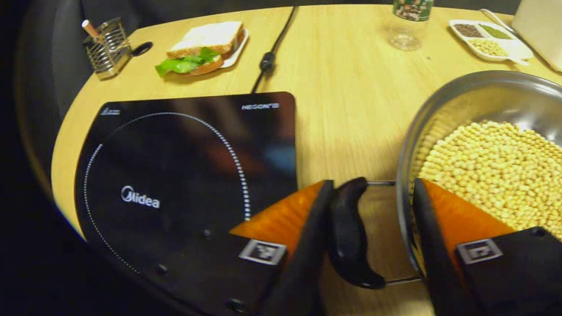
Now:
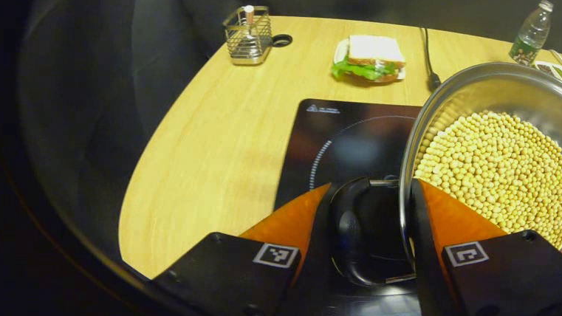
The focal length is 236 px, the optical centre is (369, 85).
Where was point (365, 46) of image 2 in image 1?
[198, 36]
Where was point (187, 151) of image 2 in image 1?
out of view
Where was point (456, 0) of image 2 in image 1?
out of view
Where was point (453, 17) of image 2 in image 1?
out of view
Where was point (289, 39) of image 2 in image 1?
[150, 46]
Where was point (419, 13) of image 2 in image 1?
out of view
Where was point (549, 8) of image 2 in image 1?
out of view
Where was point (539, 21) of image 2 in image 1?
out of view
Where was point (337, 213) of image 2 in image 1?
on the gripper
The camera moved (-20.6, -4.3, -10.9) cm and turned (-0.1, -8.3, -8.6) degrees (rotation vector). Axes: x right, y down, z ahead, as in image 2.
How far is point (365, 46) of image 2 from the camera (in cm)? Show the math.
In image 1: (198, 36)
Lens distortion: too large to triangulate
Depth by eye ≈ 44.1 cm
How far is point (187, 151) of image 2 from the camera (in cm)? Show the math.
In image 1: out of view, so can't triangulate
Depth by eye ≈ 23.9 cm
